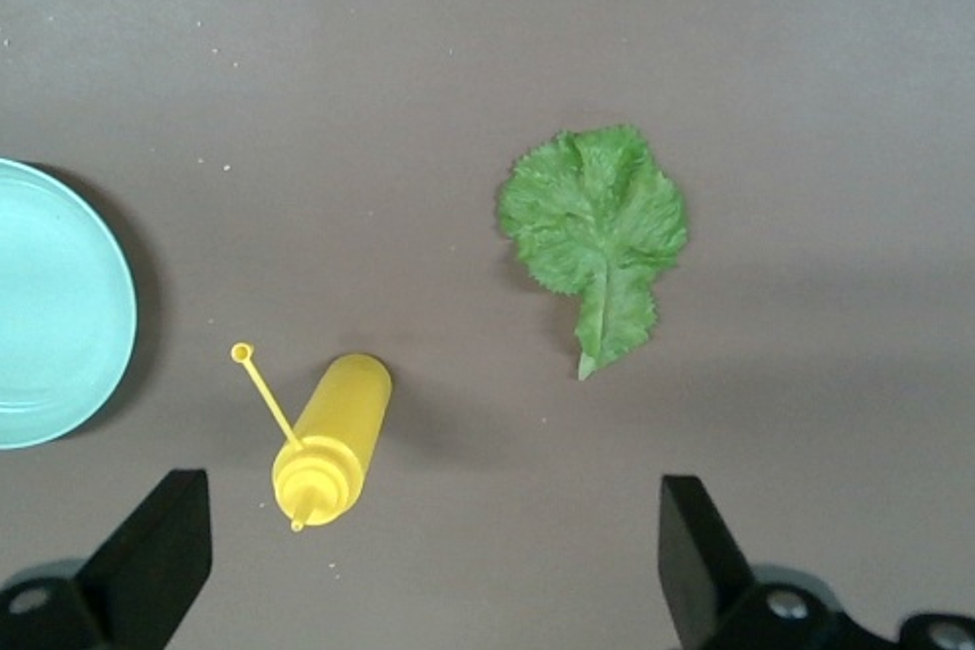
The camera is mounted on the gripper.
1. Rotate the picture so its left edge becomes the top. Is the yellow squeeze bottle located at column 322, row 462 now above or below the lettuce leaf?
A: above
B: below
A
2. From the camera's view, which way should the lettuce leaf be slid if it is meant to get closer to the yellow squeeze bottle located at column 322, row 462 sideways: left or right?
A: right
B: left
B
